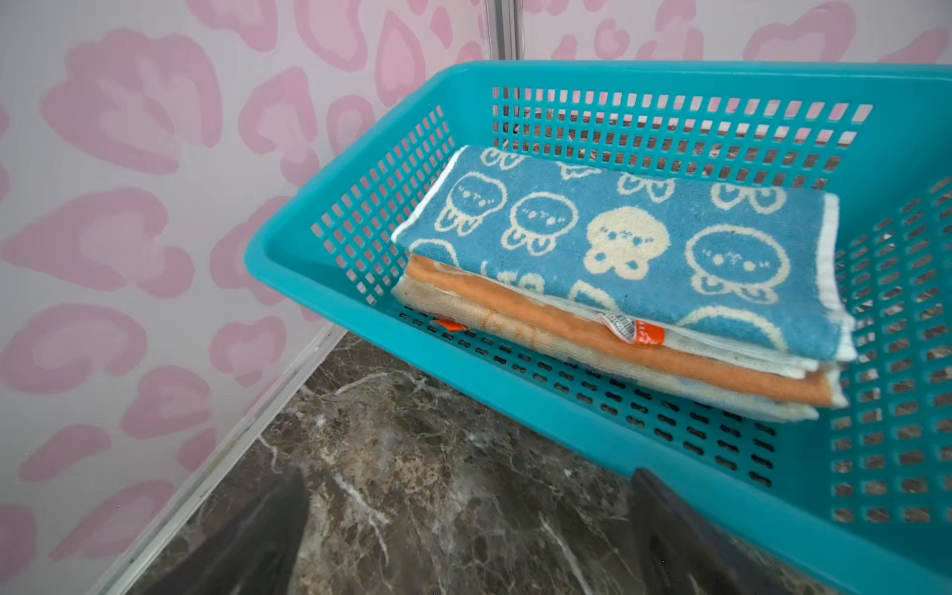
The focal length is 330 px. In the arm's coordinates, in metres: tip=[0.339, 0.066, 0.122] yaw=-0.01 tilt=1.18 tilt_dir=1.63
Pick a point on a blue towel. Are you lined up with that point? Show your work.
Blue towel: pixel (709, 257)
Spot straight below the gripper: (495, 544)
Offset right in the image ≈ 0.146 m
Offset up in the image ≈ 0.127 m
Image right, in the arm's axes = (cos(yaw), sin(yaw)) = (cos(-0.01), sin(-0.01)) = (1.000, -0.010)
Image up, in the arm's axes = (-sin(yaw), cos(yaw)) = (0.010, 1.000)
Move = offset right * image right + offset up * image up = 0.146 * (1.000, -0.010) + 0.127 * (0.010, 1.000) = (0.147, 0.126) m
New position = tip + move = (0.339, 0.066) + (0.147, 0.126) = (0.486, 0.192) m
Length of the move = sqrt(0.147^2 + 0.126^2) = 0.194 m
Lined up (within 0.02 m)? 0.194 >= 0.02, so no
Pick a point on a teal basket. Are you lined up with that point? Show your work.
Teal basket: pixel (834, 490)
Spot straight below the gripper: (495, 544)
Offset right in the image ≈ 0.152 m
Offset up in the image ≈ 0.012 m
Image right, in the arm's axes = (cos(yaw), sin(yaw)) = (cos(-0.01), sin(-0.01)) = (1.000, -0.010)
Image up, in the arm's axes = (-sin(yaw), cos(yaw)) = (0.010, 1.000)
Move = offset right * image right + offset up * image up = 0.152 * (1.000, -0.010) + 0.012 * (0.010, 1.000) = (0.152, 0.010) m
New position = tip + move = (0.339, 0.066) + (0.152, 0.010) = (0.491, 0.076) m
Length of the move = sqrt(0.152^2 + 0.010^2) = 0.152 m
Lined up (within 0.02 m)? 0.152 >= 0.02, so no
